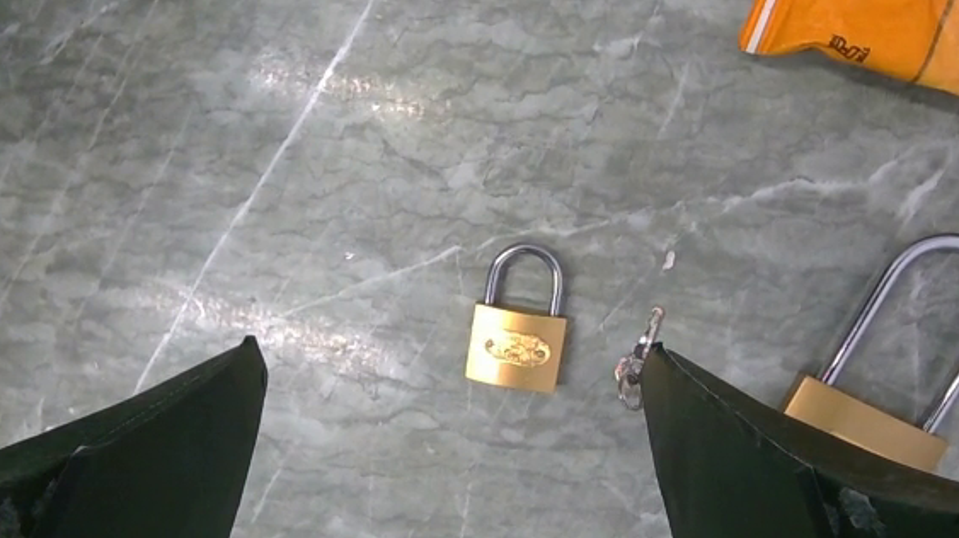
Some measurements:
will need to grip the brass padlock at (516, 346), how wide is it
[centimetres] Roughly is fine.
4 cm

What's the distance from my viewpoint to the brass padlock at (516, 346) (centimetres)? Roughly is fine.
26 cm

